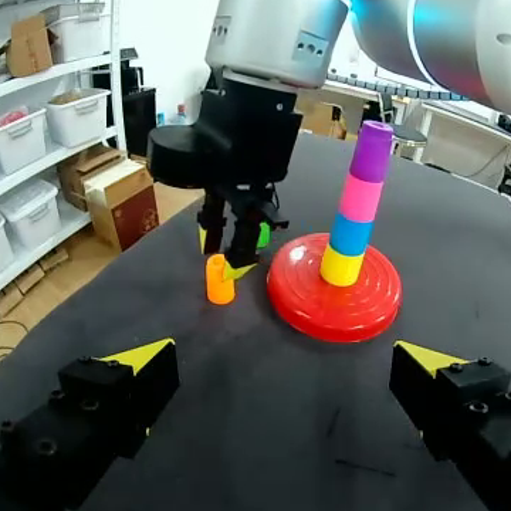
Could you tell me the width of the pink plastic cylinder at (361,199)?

Close to 38 millimeters.

